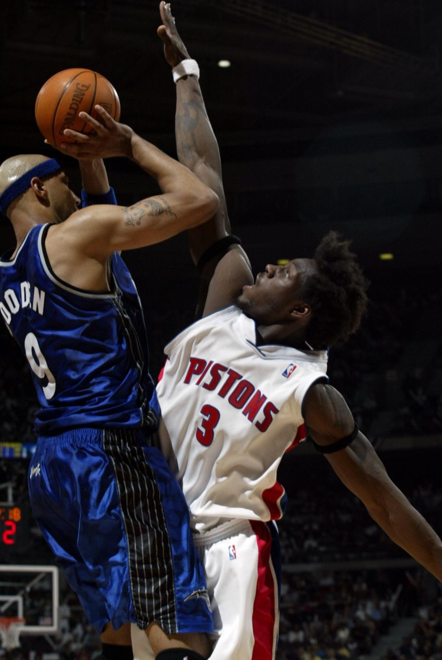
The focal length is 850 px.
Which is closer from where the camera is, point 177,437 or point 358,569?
point 177,437

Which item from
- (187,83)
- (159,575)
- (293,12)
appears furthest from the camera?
(293,12)

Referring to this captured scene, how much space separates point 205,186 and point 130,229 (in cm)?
35

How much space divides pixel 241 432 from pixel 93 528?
673 millimetres

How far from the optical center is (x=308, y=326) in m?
3.34

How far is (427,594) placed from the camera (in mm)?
16344

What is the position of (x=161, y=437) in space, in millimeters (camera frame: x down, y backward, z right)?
(414, -3264, -230)

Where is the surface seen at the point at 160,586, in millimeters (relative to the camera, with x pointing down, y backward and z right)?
(847, -2793, -198)

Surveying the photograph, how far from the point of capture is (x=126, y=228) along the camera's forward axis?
9.44 ft

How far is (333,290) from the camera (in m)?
3.29

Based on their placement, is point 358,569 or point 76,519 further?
point 358,569

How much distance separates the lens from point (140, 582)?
278 centimetres

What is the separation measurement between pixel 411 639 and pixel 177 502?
12.9m

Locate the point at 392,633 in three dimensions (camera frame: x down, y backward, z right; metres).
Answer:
(5.50, -15.33, 3.12)

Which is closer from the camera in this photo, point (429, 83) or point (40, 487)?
point (40, 487)

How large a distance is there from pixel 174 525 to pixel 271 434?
514 mm

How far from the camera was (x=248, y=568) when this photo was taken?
3.12 m

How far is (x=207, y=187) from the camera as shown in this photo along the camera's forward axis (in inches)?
119

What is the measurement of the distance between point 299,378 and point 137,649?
111 cm

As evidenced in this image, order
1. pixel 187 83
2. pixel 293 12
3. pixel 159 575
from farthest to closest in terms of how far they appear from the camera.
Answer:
pixel 293 12 → pixel 187 83 → pixel 159 575

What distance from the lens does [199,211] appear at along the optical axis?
117 inches

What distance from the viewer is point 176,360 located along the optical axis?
3.37 meters

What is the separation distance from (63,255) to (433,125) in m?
18.2
